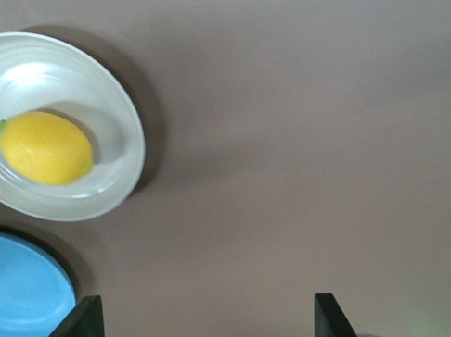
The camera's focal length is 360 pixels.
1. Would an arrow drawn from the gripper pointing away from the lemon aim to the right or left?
right
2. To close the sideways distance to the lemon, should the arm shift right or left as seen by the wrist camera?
left
